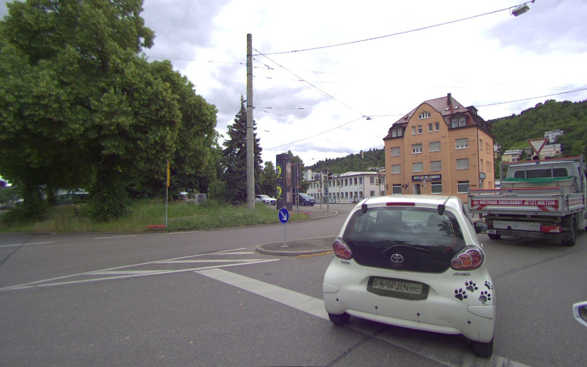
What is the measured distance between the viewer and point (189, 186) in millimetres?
36349

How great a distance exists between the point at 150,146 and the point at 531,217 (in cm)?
1587

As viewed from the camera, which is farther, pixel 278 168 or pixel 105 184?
pixel 278 168

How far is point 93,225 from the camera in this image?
49.4 ft

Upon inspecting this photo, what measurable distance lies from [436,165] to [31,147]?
5172 centimetres

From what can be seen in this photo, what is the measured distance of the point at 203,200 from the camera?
30.8 meters

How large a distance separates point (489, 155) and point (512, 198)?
57770mm

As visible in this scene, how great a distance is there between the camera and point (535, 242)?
8121 millimetres

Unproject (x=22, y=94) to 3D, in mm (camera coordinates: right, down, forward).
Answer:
(-11623, -3729, 12785)

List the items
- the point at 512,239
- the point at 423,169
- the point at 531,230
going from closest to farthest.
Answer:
the point at 531,230, the point at 512,239, the point at 423,169

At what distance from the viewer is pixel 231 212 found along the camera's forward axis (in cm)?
1876

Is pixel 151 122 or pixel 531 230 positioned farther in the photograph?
pixel 151 122

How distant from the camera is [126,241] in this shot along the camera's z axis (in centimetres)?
995

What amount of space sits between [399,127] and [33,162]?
51973 millimetres

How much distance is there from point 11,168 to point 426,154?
5353 centimetres

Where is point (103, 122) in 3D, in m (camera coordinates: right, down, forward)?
(-8.95, -2.84, 13.98)

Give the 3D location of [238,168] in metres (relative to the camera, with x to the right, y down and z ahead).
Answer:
(-6.32, -1.77, 33.12)

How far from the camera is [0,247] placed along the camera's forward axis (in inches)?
361

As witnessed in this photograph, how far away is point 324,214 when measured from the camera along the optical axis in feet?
66.9

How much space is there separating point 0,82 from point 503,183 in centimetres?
1950

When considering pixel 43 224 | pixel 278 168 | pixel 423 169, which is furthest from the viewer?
pixel 423 169

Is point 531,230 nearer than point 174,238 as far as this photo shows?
Yes

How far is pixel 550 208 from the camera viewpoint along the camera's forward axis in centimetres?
718
